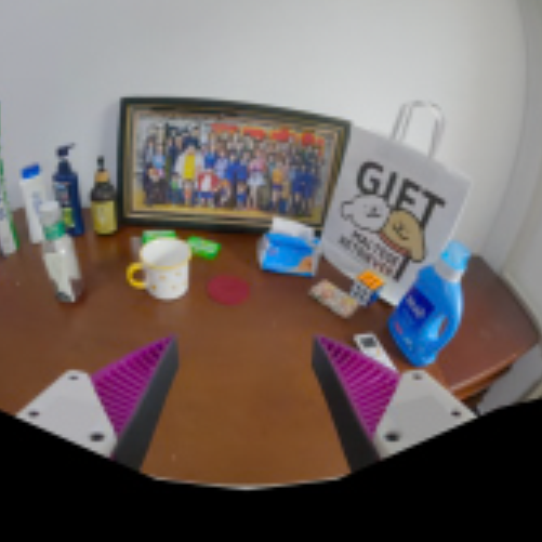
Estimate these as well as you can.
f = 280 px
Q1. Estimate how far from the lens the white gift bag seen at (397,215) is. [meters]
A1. Depth: 0.557m.

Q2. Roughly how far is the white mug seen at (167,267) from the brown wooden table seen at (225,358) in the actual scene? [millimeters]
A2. Estimated: 187mm.

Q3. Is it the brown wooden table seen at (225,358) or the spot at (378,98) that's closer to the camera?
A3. I'd say the brown wooden table seen at (225,358).

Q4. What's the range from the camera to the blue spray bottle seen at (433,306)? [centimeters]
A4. It's 44.9cm away.

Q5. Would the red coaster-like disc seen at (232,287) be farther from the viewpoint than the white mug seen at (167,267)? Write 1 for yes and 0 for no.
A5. 1

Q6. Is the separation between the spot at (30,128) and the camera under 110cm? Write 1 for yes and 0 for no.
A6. 1

